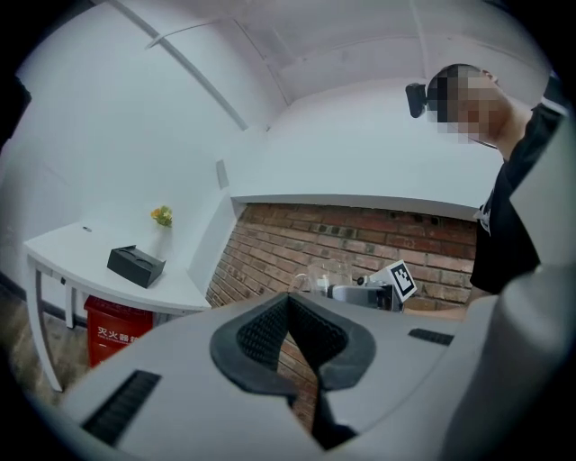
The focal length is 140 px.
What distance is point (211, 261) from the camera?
95.1 cm

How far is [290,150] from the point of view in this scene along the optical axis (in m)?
0.884

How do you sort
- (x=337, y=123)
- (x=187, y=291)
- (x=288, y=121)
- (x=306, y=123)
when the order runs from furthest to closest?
(x=288, y=121), (x=306, y=123), (x=337, y=123), (x=187, y=291)

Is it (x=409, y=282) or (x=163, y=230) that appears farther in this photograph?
(x=163, y=230)

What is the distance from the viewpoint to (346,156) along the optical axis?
0.614 metres

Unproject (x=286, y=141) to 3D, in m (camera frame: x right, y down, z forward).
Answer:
(-0.007, -0.697, 0.975)

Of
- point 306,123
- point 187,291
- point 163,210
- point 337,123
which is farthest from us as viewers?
point 306,123

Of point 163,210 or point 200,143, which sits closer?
point 163,210

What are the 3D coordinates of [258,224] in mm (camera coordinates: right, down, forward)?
(-201, -30, 934)

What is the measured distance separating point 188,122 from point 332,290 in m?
1.355

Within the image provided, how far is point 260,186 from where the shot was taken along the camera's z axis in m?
0.856

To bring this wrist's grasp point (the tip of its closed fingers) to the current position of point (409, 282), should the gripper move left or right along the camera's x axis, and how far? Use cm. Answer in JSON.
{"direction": "right", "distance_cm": 21.0}

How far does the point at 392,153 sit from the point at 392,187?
0.706 feet

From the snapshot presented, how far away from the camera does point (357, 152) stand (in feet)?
1.940

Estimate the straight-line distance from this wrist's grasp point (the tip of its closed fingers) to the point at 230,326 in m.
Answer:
0.064

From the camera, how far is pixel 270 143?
1.108 metres

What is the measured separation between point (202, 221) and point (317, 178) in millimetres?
901

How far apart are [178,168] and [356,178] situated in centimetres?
114.7

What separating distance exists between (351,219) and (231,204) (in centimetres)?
88.7

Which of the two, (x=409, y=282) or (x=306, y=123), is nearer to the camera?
(x=409, y=282)

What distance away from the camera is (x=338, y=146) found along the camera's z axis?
674 mm

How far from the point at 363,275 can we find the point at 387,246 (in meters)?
0.158

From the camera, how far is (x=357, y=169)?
550mm

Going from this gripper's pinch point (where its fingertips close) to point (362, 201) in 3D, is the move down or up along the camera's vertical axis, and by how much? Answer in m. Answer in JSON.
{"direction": "up", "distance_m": 0.171}

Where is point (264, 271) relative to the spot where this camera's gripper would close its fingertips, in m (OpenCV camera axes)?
(-0.140, 0.188, 0.632)

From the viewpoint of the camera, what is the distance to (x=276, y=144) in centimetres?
103.5

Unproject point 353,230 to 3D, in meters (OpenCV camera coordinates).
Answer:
(0.304, 0.005, 0.592)
